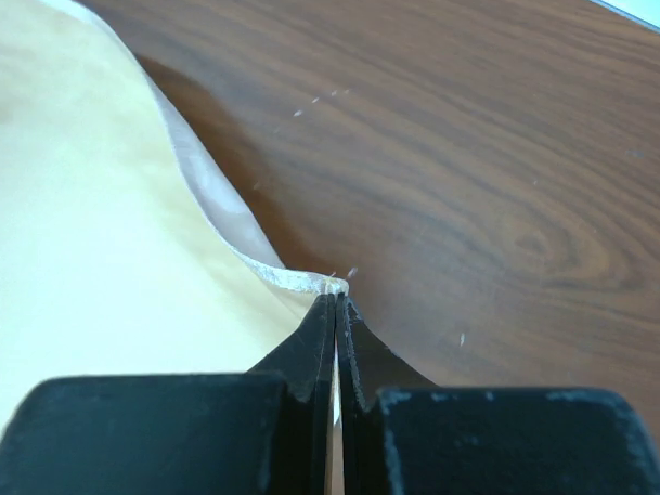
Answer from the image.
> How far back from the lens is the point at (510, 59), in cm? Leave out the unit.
27.2
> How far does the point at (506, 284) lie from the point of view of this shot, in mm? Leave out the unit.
278
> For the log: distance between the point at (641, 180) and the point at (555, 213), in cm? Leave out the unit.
5.9
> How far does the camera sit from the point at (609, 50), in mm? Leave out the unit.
267
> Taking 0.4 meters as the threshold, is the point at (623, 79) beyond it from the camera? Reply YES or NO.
NO
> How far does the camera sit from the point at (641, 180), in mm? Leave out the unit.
269
